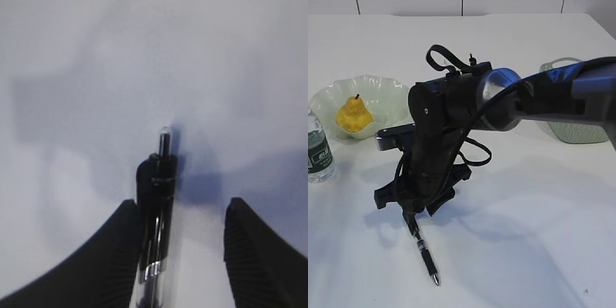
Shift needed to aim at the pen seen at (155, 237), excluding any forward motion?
Left 1.0 cm, down 1.4 cm.
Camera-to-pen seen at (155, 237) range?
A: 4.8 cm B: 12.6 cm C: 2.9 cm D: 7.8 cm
B
